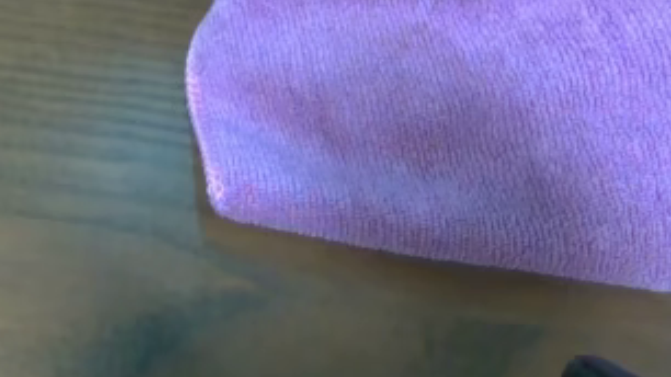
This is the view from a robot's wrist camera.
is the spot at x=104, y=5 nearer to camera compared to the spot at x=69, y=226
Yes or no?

no

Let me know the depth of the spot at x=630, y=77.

about 0.210 m

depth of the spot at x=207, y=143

about 0.193 m

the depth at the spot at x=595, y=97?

about 0.209 m

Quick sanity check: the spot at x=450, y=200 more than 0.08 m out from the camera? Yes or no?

yes

